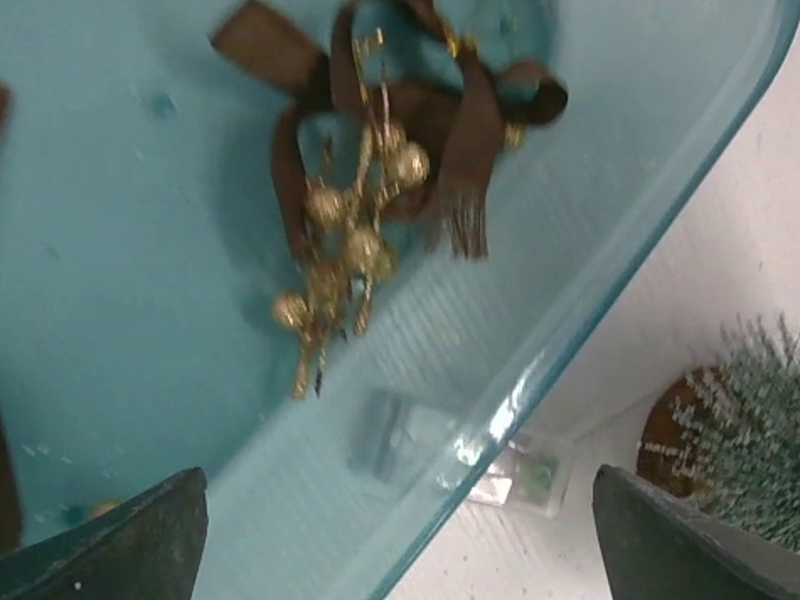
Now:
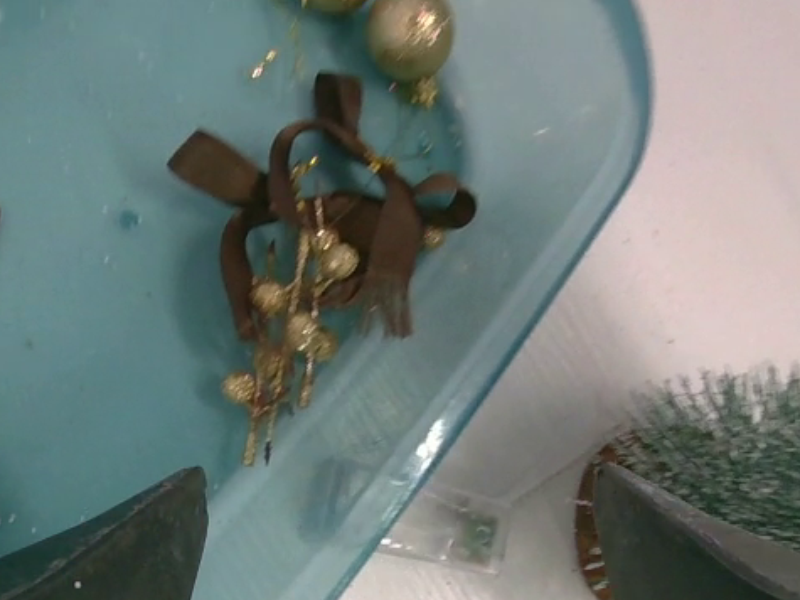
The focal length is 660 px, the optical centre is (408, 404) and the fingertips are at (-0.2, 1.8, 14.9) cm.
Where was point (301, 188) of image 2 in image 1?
[365, 73]
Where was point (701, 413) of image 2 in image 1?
out of view
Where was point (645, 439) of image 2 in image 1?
[730, 379]
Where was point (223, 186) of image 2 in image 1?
[275, 68]
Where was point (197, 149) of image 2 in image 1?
[247, 22]
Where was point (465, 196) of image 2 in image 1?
[554, 87]
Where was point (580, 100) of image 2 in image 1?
out of view
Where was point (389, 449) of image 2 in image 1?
[460, 395]
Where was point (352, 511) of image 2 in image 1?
[423, 476]
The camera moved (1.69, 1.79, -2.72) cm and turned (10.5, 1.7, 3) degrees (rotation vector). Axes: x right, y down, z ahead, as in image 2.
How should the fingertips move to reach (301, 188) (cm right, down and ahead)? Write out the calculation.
In image 1: (365, 73)
Lens distortion: small
With the camera's turn undone = (365, 73) rotated by (-10.5, -1.7, -3) degrees = (336, 215)
Parallax in x = 336 - 301 = 35 px
Pixels from centre = 336 - 408 = -72 px
Depth = (focal length × move right - pixels from centre × move ahead) / parallax = (660 × 1.69 - (-72) × (-2.72)) / 35 = (1115.4 - 195.84) / 35 = 919.56 / 35 = 26.3 cm
Right of the camera = (x - centre x) × depth / focal length = (301 - 408) × 26.3 / 660 = -4.3 cm
Down from the camera = (y - centre y) × depth / focal length = (188 - 404) × 26.3 / 660 = -8.6 cm
Offset = (right, down, depth) - fingertips = (-4.3, -8.6, 26.3) - (-0.2, 1.8, 14.9) = (-4.1, -10.4, 11.4) cm
Would the fingertips close on that exact spot? no
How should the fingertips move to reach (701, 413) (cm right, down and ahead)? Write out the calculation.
In image 1: out of view, so can't triangulate
Depth ≈ 25.6 cm
Right of the camera = (x - centre x) × depth / focal length = (701 - 408) × 25.6 / 660 = 11.4 cm
Down from the camera = (y - centre y) × depth / focal length = (413 - 404) × 25.6 / 660 = 0.3 cm
Offset = (right, down, depth) - fingertips = (11.4, 0.3, 25.6) - (-0.2, 1.8, 14.9) = (11.6, -1.5, 10.7) cm
Would the fingertips close on that exact spot? no
